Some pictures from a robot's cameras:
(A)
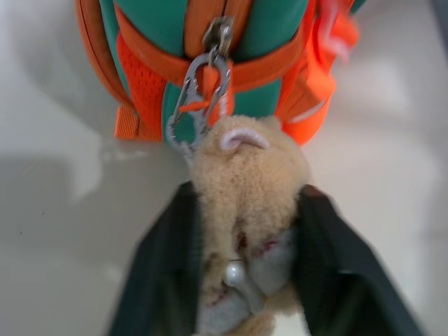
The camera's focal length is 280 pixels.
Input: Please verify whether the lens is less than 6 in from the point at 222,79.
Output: Yes
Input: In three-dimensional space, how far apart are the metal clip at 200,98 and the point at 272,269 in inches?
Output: 2.2
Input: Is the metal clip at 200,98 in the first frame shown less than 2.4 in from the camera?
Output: No
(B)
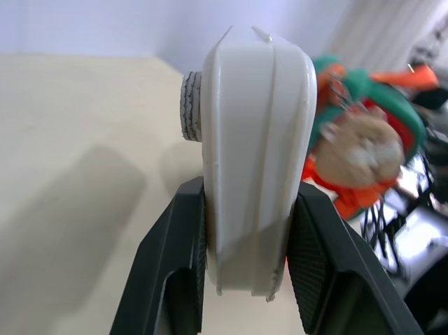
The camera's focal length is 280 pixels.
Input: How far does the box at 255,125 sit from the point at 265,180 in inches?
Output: 0.6
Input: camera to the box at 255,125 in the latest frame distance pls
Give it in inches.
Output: 2.7
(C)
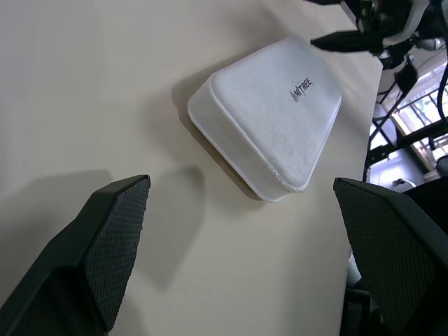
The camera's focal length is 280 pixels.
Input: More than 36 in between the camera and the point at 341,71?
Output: No
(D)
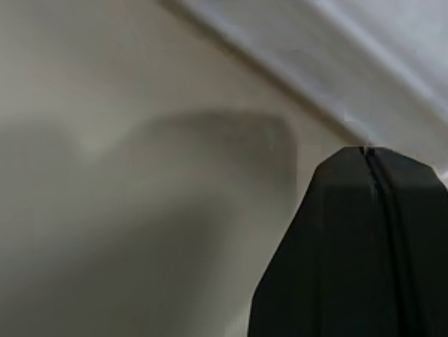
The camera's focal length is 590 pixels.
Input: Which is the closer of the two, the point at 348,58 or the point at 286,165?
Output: point at 348,58
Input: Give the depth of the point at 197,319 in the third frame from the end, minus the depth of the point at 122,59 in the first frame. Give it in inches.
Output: -1.6
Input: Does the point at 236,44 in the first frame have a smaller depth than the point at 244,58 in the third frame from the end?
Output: No
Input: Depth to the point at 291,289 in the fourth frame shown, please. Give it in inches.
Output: 2.6
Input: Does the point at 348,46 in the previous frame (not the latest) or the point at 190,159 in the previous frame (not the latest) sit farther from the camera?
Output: point at 348,46 in the previous frame (not the latest)
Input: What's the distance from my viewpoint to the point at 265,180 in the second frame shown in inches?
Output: 2.8
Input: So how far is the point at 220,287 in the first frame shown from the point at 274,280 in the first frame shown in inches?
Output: 0.6
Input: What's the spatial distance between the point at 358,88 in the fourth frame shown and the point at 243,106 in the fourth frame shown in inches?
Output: 0.9
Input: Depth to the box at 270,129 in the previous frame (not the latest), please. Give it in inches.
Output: 6.4
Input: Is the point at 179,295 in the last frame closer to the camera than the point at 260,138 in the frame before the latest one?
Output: Yes
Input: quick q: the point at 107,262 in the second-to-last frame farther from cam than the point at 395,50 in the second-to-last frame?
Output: No
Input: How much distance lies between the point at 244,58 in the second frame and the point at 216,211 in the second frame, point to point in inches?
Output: 1.6
